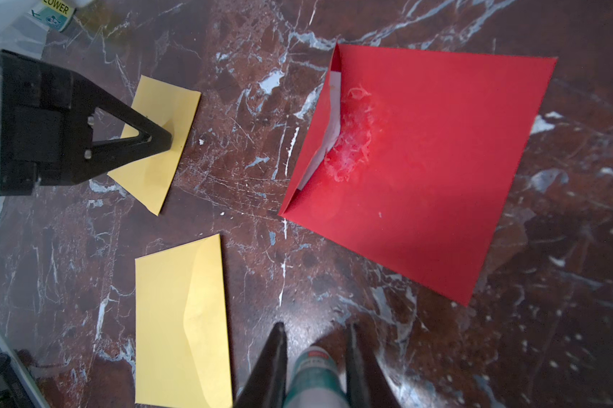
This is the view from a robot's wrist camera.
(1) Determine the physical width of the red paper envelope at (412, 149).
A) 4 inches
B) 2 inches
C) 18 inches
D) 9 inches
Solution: A
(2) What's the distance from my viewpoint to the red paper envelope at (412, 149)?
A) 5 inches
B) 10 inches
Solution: A
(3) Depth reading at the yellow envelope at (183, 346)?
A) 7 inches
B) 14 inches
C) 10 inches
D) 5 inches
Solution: A
